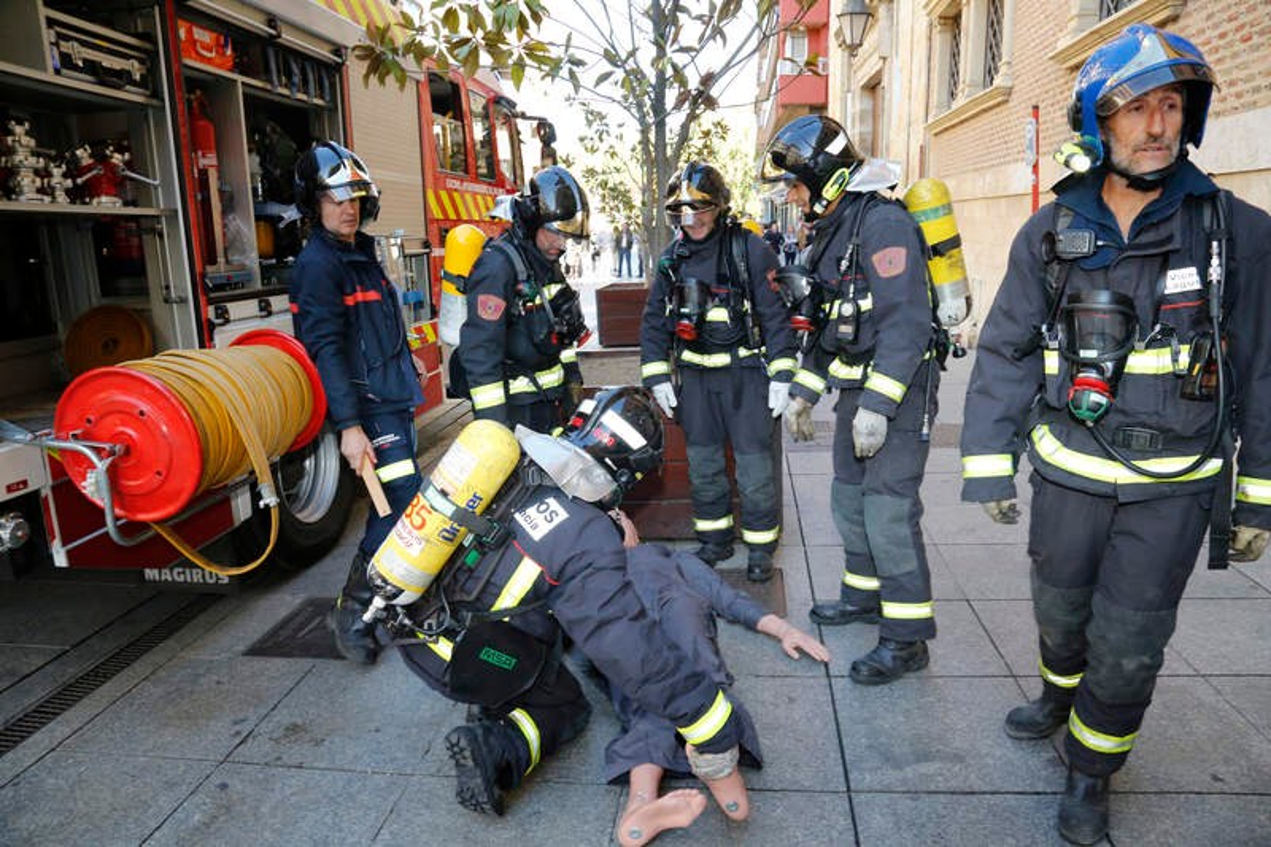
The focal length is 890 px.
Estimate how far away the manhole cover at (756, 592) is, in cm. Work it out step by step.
Edge pixels: (716, 570), (782, 570)
True size ≈ 30.1 cm
Apparent size = 782 - 716 = 66 px
Depth = focal length * true size / apparent size = 890 * 30.1 / 66 = 405.9 cm
